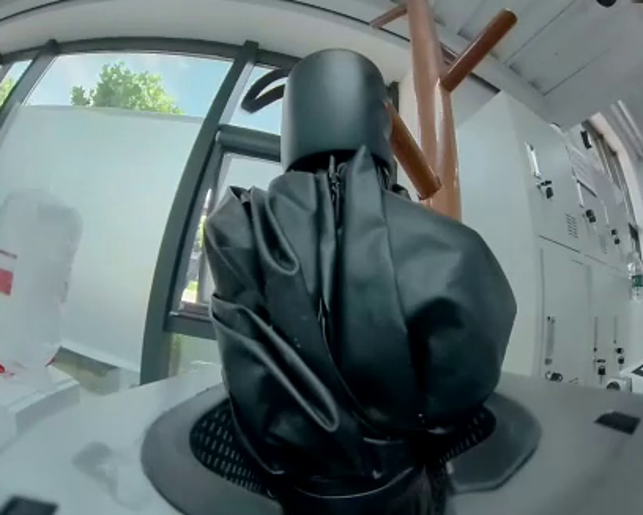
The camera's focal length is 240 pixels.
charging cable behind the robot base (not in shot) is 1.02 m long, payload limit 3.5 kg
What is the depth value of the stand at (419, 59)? 17.2 centimetres from the camera.
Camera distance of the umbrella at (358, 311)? The umbrella at (358, 311) sits about 6.7 centimetres away.
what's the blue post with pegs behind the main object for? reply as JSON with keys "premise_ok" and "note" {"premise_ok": false, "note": "the post with pegs is brown, not blue; it looks like a coat stand"}
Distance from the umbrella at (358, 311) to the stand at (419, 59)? Around 24.3 centimetres, point to point.
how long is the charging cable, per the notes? 1.02 m
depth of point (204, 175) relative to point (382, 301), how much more Around 88.9 centimetres, I think.
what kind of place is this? Indoors, in a room with a big window on the left and white lockers or cabinets on the right.
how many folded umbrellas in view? just one
